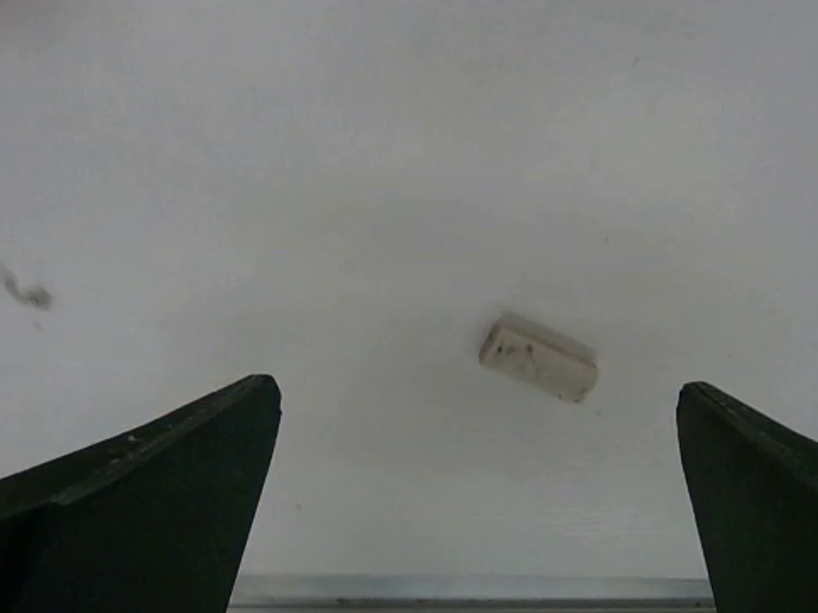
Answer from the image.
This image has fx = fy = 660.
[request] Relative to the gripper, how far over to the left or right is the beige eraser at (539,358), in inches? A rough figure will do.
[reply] Right: 1 inch.
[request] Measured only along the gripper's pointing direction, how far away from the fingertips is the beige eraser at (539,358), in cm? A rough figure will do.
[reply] 10 centimeters.
